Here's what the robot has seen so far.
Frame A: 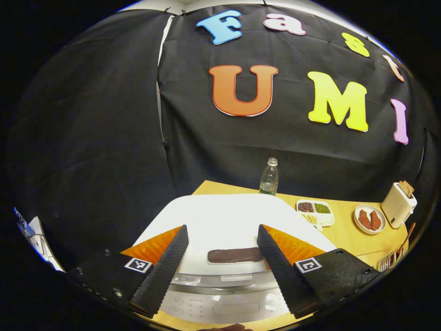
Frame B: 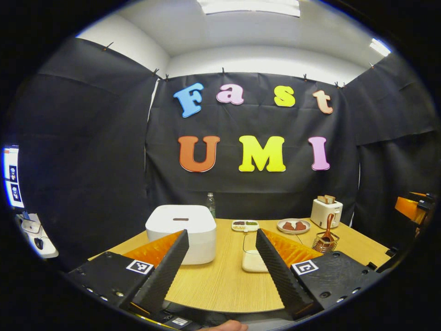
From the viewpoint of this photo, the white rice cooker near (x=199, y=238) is 360 mm away.
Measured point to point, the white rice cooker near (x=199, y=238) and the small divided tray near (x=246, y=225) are 468 mm apart.
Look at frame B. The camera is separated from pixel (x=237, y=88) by 1050 mm.
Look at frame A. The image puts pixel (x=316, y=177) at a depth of 596 mm.
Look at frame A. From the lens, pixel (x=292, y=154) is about 598 mm away.
